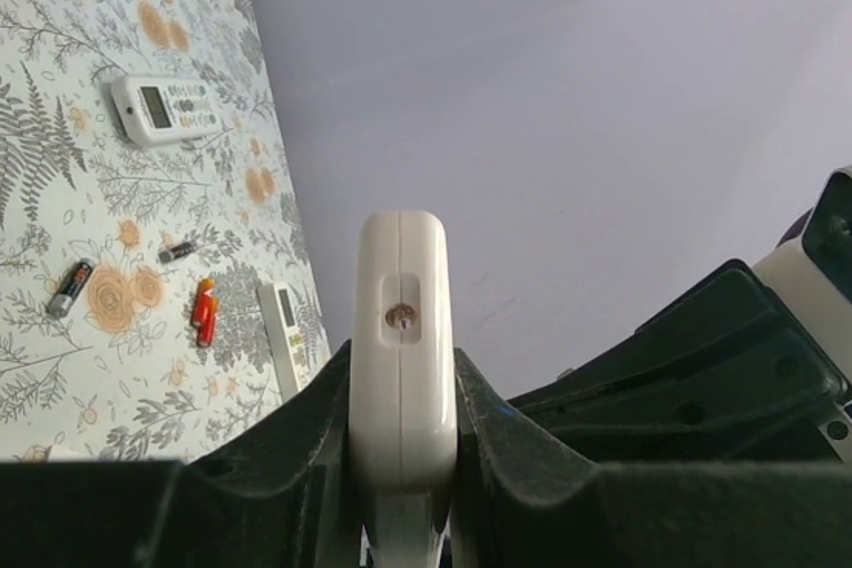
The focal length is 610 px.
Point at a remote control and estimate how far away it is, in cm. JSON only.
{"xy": [162, 110], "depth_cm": 45.5}
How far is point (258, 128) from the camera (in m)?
0.68
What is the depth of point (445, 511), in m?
0.09
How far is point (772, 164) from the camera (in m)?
0.69
